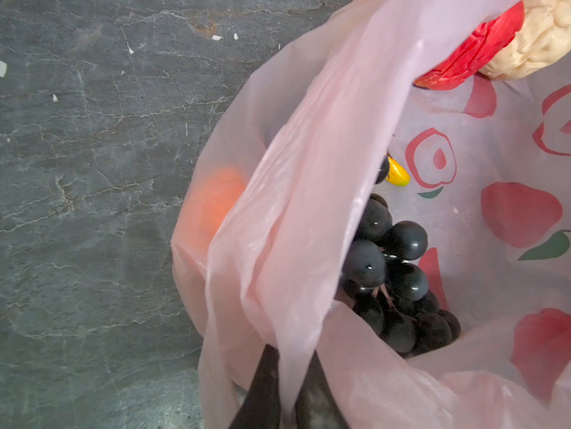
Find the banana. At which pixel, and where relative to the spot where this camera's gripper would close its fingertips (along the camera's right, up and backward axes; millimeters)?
(398, 174), offset (85, 76, -84)

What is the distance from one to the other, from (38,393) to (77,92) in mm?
155

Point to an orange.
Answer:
(213, 204)

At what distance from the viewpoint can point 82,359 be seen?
125mm

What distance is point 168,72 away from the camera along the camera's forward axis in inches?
6.45

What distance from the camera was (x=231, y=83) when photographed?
171 mm

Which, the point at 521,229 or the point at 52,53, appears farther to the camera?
the point at 521,229

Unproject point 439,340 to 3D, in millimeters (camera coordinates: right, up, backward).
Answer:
(92, -70, -145)

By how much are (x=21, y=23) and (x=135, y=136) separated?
0.101 meters

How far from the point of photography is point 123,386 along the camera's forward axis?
126 mm

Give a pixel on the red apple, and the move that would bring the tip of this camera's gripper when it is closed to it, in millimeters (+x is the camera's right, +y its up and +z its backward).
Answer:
[473, 52], offset (134, 156, -70)

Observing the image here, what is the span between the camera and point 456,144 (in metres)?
0.203

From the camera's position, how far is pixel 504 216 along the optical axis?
19.8 cm

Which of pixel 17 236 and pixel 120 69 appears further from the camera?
pixel 120 69

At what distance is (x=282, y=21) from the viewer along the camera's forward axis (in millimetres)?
190

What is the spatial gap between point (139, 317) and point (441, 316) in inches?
7.11

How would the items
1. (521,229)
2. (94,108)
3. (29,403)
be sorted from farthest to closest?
(521,229) → (94,108) → (29,403)

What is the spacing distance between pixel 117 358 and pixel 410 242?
166mm

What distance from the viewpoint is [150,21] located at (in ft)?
0.553

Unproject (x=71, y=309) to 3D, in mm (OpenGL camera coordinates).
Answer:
(-112, -46, -128)
